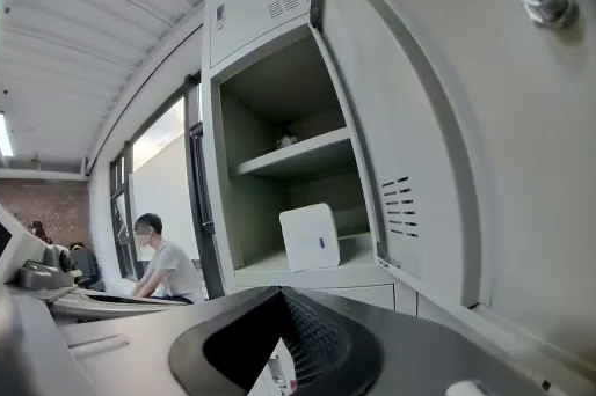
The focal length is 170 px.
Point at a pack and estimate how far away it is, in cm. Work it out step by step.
Position in the image: (311, 237)
Opposite edges: (304, 206), (316, 268)
Size in pixels = √((316 − 304)² + (268 − 206)²) = 63 px
Actual size ≈ 9.1 cm
Distance = focal length × actual size / size in pixels = 170 × 9.1 / 63 = 24.6 cm
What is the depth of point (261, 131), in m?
0.52
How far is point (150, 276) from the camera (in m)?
1.14
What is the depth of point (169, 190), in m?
1.60
